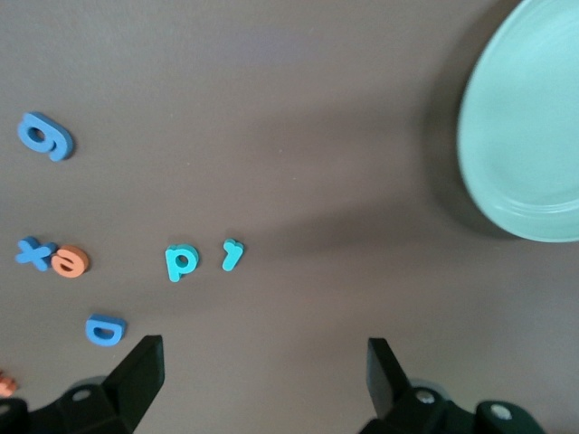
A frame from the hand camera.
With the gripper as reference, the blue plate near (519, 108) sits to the right.
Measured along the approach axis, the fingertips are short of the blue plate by 10.5 cm.
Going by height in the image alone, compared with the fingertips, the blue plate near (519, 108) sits higher.
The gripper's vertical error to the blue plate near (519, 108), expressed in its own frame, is 12.9 cm up.
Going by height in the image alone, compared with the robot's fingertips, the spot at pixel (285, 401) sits lower.
